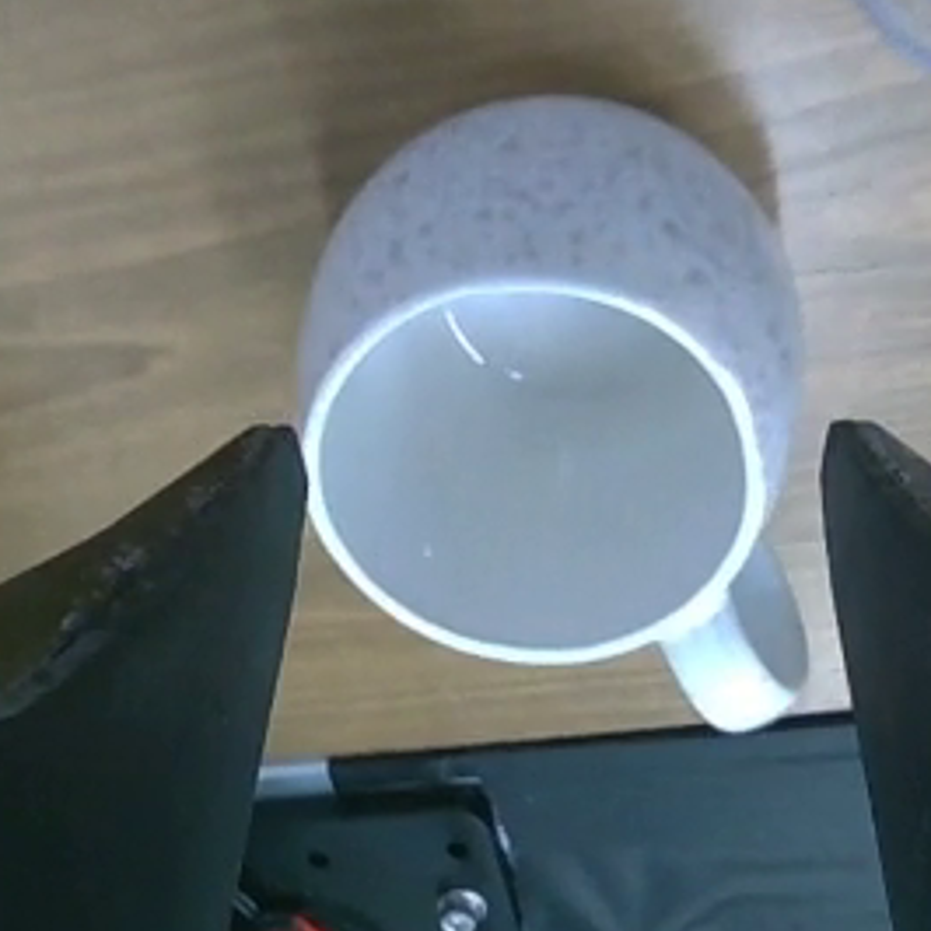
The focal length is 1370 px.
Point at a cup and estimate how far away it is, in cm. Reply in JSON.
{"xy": [551, 344], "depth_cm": 31.5}
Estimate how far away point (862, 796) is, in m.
0.364
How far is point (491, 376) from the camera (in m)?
0.317
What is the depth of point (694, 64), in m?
0.285
